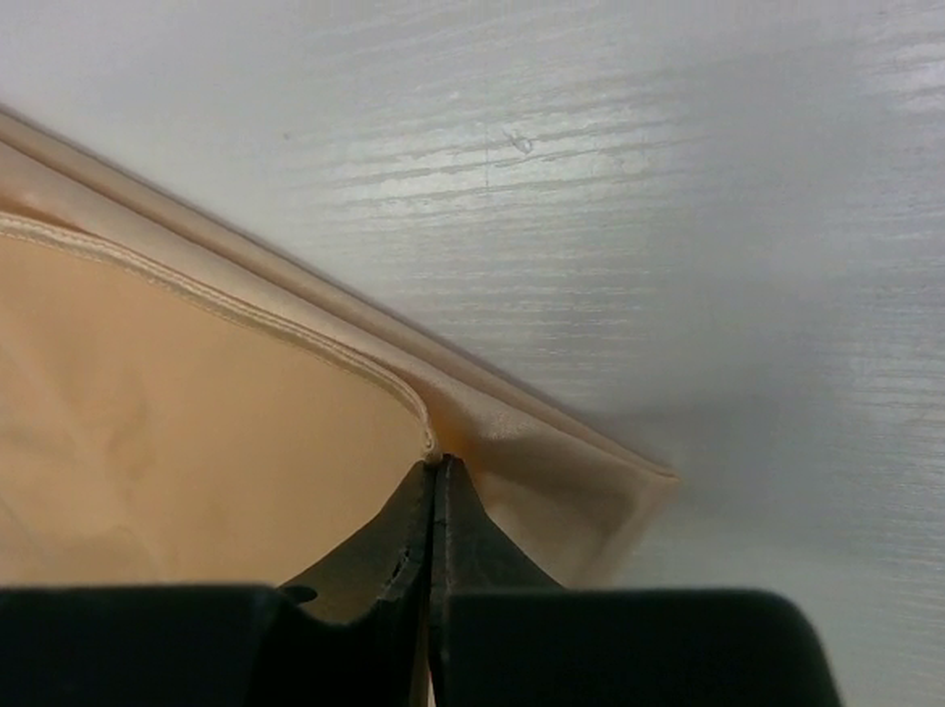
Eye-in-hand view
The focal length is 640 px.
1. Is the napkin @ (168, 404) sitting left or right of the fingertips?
Pretty sure it's left.
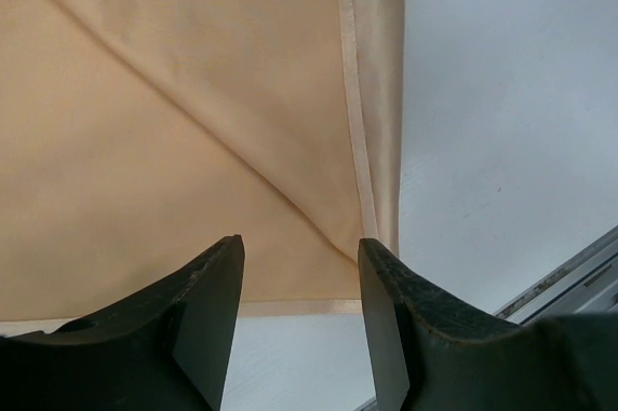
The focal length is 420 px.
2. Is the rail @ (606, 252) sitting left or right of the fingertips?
Pretty sure it's right.
